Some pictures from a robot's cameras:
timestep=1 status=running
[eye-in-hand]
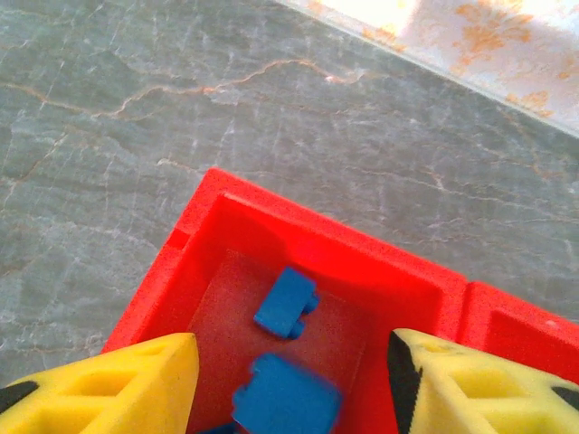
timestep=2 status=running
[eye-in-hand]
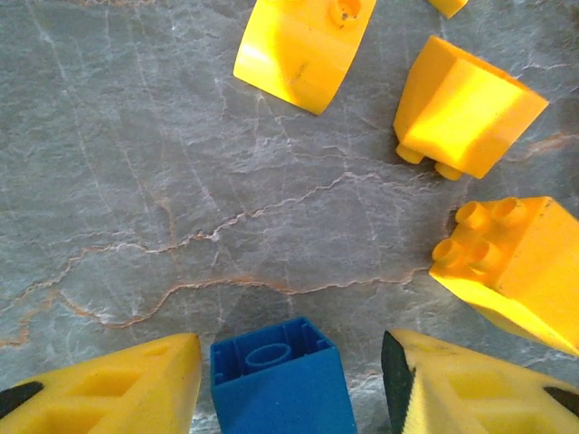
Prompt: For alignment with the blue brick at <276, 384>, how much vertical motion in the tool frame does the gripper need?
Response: Down by 0.004m.

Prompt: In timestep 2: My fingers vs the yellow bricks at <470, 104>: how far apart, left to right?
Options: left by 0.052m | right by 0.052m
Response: right by 0.052m

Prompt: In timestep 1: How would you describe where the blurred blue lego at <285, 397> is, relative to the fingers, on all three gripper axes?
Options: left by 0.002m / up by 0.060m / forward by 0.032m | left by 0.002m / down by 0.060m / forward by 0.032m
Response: left by 0.002m / down by 0.060m / forward by 0.032m

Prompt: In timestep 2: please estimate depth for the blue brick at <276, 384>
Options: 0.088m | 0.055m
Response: 0.088m

